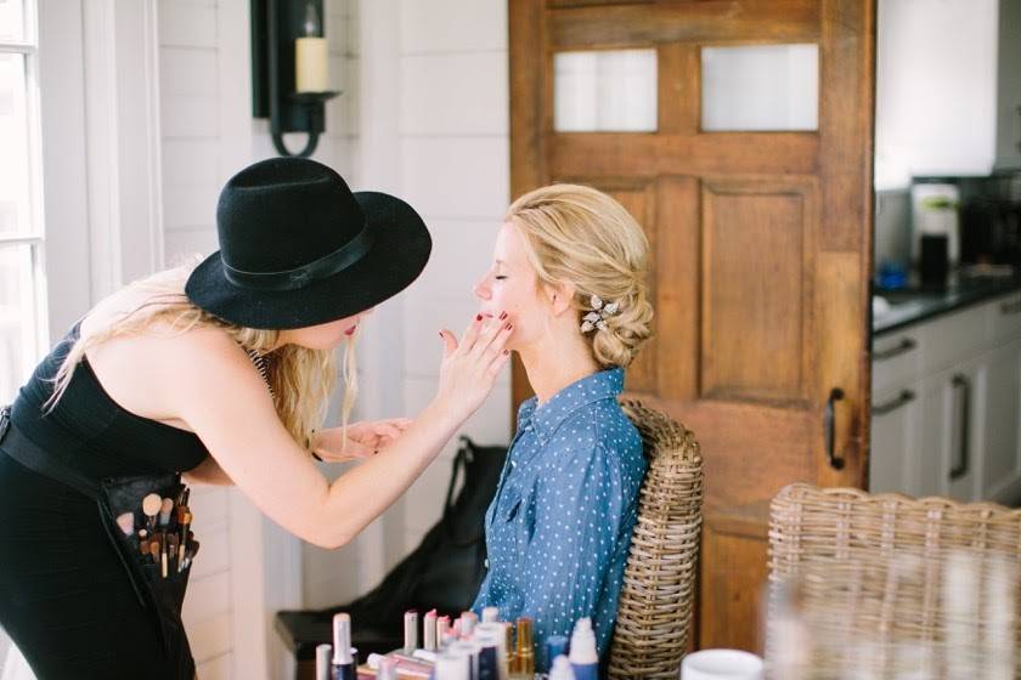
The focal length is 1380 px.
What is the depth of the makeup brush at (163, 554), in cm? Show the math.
Edge pixels: (163, 535), (164, 578)
Physical size parallel to the image plane ≈ 6.4 cm
Size in pixels = √((164 − 163)² + (578 − 535)²) = 43 px
Distance = focal length × physical size / size in pixels = 1380 × 6.4 / 43 = 205.4 cm
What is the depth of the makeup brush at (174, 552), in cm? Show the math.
Edge pixels: (177, 535), (173, 564)
Physical size parallel to the image plane ≈ 4.5 cm
Size in pixels = √((177 − 173)² + (564 − 535)²) = 29 px
Distance = focal length × physical size / size in pixels = 1380 × 4.5 / 29 = 214.1 cm
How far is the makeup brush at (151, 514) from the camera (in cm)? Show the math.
Edge pixels: (155, 493), (147, 527)
Physical size parallel to the image plane ≈ 5.2 cm
Size in pixels = √((155 − 147)² + (527 − 493)²) = 35 px
Distance = focal length × physical size / size in pixels = 1380 × 5.2 / 35 = 205.0 cm
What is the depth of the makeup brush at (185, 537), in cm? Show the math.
Edge pixels: (186, 511), (181, 570)
Physical size parallel to the image plane ≈ 9.1 cm
Size in pixels = √((186 − 181)² + (570 − 511)²) = 59 px
Distance = focal length × physical size / size in pixels = 1380 × 9.1 / 59 = 212.8 cm
